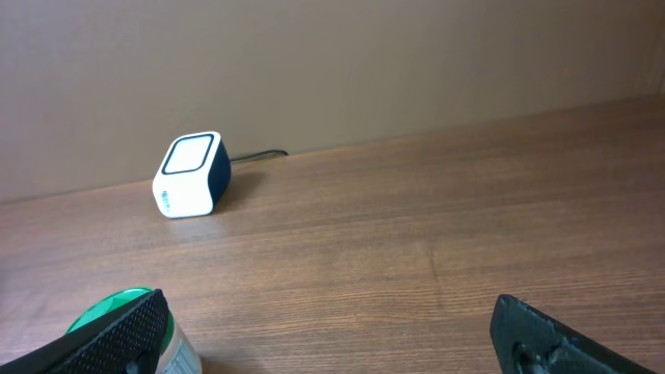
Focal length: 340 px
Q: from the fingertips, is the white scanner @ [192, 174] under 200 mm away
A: nope
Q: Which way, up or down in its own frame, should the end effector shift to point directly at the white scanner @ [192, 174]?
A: down
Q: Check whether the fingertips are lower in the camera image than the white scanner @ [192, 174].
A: yep
